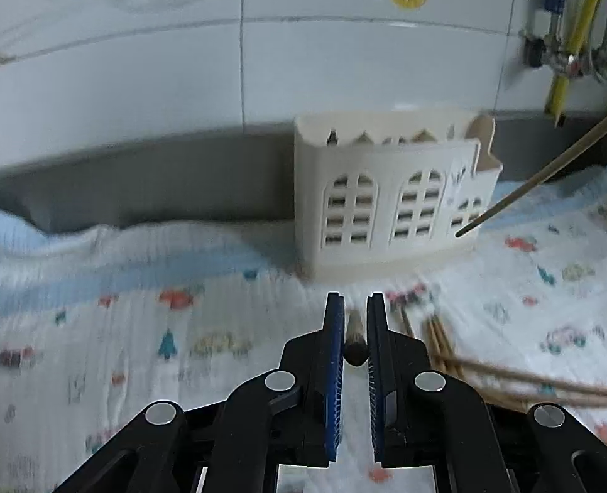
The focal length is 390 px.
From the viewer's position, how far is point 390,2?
1.100ft

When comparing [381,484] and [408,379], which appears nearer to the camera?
[408,379]

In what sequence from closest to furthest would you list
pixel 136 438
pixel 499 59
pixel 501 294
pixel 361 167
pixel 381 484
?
pixel 136 438 → pixel 381 484 → pixel 361 167 → pixel 501 294 → pixel 499 59

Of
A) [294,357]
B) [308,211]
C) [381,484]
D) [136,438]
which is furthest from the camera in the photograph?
[308,211]

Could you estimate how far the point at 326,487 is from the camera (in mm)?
213

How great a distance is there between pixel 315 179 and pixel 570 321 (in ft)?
0.91

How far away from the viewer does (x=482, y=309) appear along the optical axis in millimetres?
327

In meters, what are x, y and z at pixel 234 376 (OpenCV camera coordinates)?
(-0.054, 0.099, 0.282)

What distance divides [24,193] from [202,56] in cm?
23.5

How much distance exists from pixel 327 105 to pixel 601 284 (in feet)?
1.21

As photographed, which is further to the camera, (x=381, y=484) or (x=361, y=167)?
(x=361, y=167)

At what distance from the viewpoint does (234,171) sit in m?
0.38

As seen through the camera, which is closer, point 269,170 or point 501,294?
point 501,294

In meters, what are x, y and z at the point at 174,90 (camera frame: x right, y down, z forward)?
(-0.129, -0.146, 0.339)

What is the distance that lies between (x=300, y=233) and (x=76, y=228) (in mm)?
245

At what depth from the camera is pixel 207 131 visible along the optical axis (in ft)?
1.21

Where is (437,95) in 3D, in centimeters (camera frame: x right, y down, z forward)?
(15.8, -18.0, 41.8)

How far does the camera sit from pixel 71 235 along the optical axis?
35.1 cm

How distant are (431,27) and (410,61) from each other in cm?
4.7

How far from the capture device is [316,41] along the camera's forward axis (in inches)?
13.61

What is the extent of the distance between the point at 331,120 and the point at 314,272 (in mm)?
136

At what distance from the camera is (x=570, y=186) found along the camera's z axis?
49.9 cm

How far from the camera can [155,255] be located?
369 millimetres
